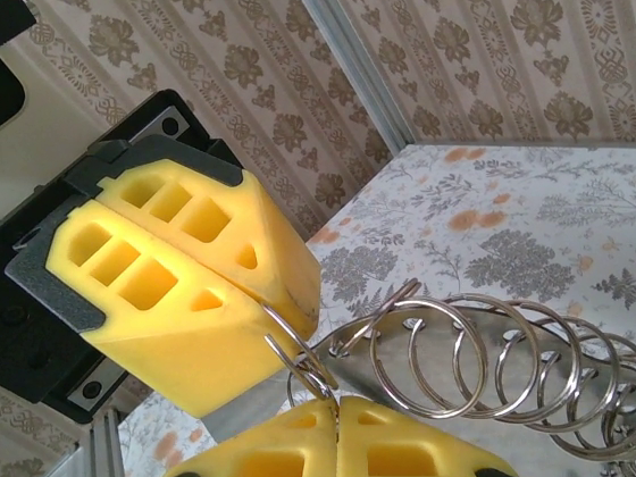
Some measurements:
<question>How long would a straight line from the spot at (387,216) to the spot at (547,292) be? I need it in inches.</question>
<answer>12.3 inches</answer>
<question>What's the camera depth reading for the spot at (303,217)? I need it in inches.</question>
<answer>33.7 inches</answer>
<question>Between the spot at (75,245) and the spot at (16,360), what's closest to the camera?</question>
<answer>the spot at (75,245)</answer>
